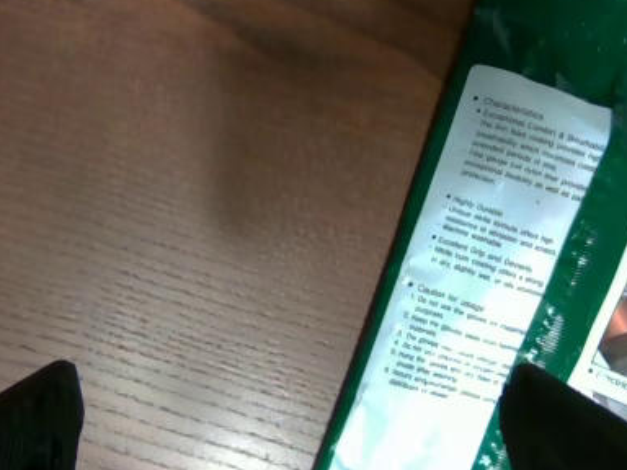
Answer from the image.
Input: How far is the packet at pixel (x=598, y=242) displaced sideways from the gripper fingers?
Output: Approximately 0.106 metres right.
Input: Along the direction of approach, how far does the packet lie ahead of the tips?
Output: The packet is 0.085 metres ahead.
